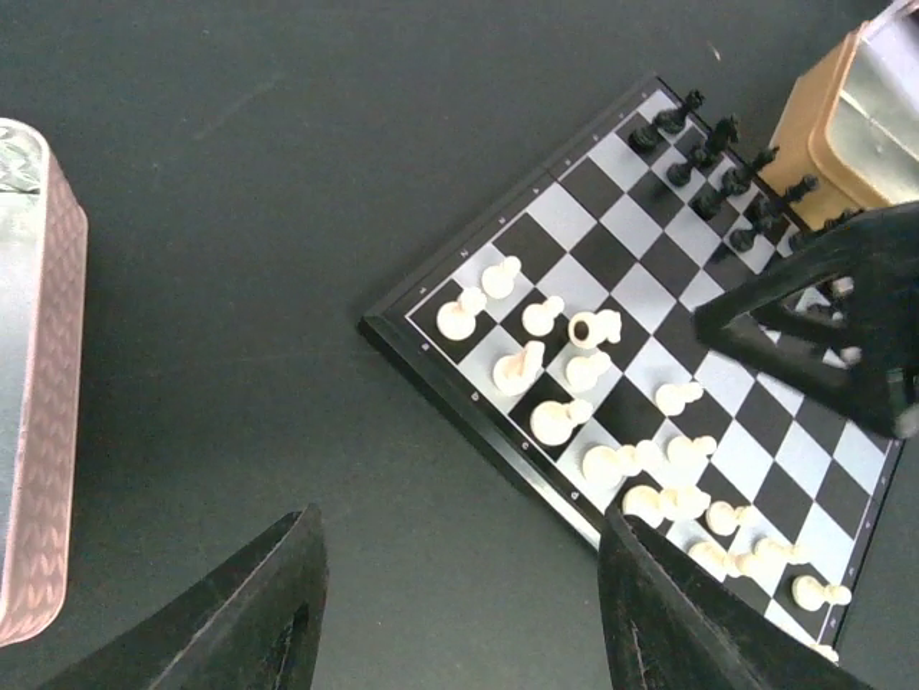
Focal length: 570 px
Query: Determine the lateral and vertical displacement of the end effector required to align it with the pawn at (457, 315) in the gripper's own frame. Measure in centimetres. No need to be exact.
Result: left 1, down 3
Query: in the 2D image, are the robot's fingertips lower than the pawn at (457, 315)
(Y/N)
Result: Y
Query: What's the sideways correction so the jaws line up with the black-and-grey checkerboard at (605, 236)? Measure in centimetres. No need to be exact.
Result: right 8
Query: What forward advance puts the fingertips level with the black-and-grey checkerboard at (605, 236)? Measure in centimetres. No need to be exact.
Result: 24
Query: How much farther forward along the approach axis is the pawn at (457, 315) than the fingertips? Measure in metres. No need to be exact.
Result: 0.17
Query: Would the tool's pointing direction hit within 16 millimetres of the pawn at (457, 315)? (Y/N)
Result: N
